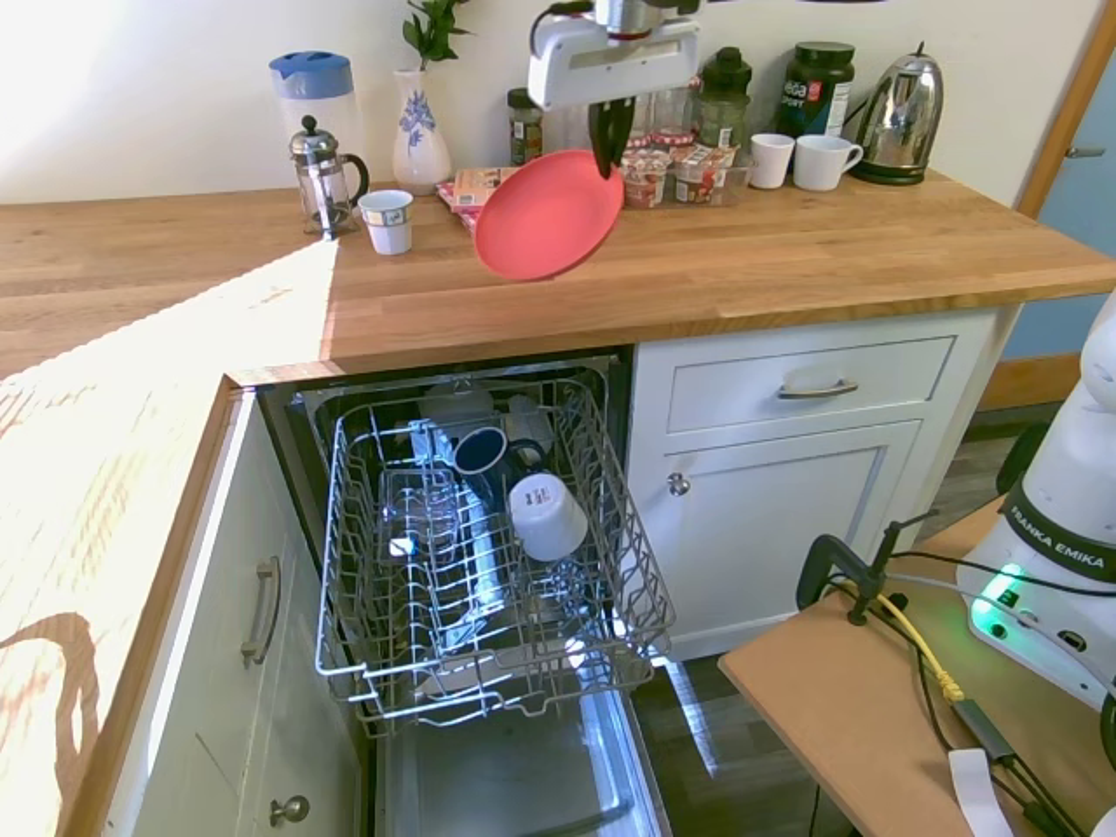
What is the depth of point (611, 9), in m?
0.67
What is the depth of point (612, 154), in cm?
81.4
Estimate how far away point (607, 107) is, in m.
0.77
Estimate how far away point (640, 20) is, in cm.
68.0
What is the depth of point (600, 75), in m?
0.73
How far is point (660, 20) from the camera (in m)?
0.69
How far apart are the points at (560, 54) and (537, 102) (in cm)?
5.0
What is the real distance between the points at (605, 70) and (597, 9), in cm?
6.2
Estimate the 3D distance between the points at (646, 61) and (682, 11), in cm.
5.9
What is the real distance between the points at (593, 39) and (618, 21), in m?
0.03
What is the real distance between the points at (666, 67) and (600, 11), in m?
0.11
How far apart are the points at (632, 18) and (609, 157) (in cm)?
16.2
